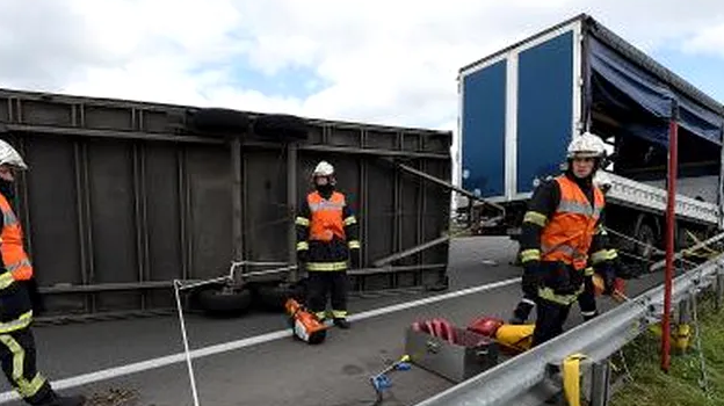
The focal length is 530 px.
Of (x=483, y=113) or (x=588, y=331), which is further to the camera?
(x=483, y=113)

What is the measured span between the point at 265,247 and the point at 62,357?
7.96ft

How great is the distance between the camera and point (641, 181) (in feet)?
36.8

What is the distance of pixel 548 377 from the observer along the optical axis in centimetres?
237

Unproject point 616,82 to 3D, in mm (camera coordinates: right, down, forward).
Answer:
(3840, -1809, 7862)

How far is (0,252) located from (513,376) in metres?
2.93

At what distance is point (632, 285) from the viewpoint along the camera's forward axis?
8.04 meters

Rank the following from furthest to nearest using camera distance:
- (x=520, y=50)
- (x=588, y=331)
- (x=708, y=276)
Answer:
(x=520, y=50) > (x=708, y=276) > (x=588, y=331)

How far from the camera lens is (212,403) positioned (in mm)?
3516

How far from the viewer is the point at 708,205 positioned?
10.7 metres

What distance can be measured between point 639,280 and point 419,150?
4452 millimetres

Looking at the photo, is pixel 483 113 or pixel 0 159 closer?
pixel 0 159

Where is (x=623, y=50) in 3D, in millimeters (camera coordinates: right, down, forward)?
(3995, -2327, 7964)

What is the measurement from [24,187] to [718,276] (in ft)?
23.0

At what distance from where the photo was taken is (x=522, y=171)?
818cm

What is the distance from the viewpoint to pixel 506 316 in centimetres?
589

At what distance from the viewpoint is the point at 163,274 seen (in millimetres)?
5979

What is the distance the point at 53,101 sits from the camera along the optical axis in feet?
17.8

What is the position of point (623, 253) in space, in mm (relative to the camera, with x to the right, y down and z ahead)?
(4365, 841, 8638)

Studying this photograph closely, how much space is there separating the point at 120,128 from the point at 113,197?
73cm

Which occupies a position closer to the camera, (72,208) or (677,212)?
(72,208)

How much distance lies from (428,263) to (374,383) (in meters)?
3.90

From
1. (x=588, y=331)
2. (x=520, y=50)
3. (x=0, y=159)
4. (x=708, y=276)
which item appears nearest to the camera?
(x=588, y=331)
